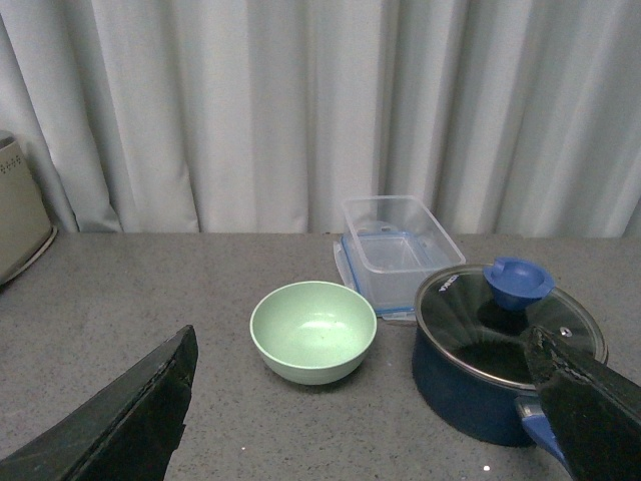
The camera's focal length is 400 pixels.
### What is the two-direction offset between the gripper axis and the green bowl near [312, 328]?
1.9 centimetres to the left / 26.3 centimetres down

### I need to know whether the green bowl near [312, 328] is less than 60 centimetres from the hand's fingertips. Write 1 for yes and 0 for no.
1

